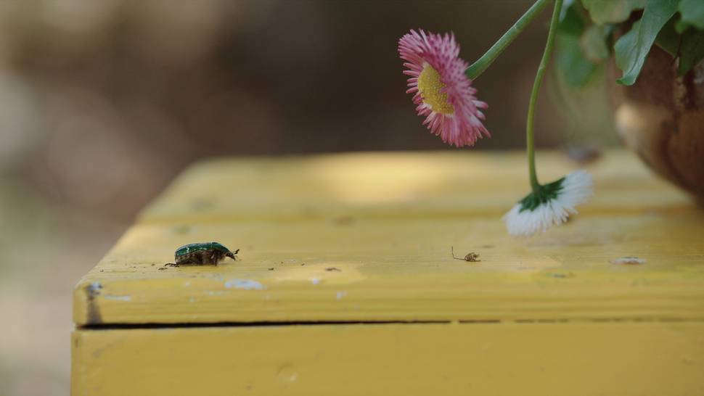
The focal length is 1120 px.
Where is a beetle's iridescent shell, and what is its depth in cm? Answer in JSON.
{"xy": [202, 254], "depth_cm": 31.0}
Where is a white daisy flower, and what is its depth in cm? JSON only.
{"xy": [549, 204], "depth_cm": 31.4}
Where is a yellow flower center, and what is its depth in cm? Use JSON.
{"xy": [433, 91], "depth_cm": 29.7}
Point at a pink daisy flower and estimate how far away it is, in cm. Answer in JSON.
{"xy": [442, 88], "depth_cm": 29.6}
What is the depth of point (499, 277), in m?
0.290
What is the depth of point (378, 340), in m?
0.287
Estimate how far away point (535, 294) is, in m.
0.286
